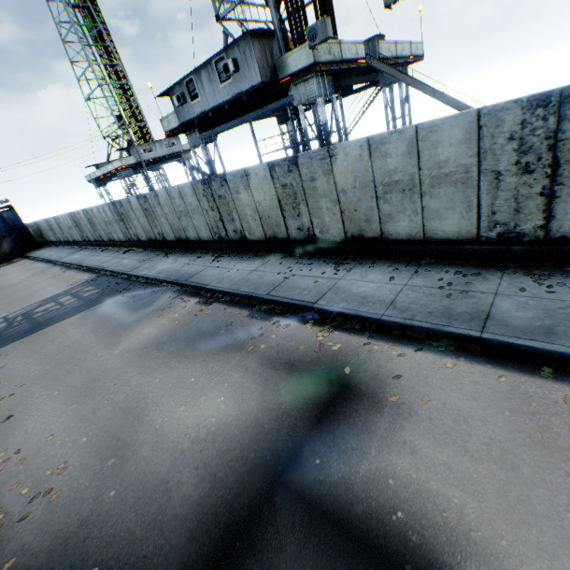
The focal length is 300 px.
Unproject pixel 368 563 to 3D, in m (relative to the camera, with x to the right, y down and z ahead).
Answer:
(0.89, 2.98, 3.21)

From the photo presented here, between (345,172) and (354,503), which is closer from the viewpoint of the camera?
(354,503)

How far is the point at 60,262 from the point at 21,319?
14.1 meters

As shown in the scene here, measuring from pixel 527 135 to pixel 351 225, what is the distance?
4.48m

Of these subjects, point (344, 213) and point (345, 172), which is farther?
point (344, 213)

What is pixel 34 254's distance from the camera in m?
35.7

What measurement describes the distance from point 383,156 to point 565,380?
5978mm

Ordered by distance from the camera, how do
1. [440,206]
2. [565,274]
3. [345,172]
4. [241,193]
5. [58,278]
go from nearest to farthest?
[565,274] → [440,206] → [345,172] → [241,193] → [58,278]

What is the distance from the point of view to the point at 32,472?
557 centimetres

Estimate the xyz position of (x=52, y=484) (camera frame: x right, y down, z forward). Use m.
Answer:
(-4.09, 3.51, 5.20)

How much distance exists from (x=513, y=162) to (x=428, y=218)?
2.04 metres

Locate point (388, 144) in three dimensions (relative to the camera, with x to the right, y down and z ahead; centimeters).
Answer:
(258, -353, 755)

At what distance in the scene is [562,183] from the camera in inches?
234

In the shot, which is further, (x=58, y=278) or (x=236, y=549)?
(x=58, y=278)

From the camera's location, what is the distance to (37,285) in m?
20.3

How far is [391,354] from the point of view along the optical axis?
5.81 meters

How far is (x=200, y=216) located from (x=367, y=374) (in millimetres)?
11531

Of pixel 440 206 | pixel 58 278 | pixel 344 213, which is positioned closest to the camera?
pixel 440 206

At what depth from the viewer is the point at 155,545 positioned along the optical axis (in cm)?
391

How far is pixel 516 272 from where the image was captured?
668 cm

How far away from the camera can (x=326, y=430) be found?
15.5ft

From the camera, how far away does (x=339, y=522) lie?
360 cm

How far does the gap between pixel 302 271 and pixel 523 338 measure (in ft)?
20.0
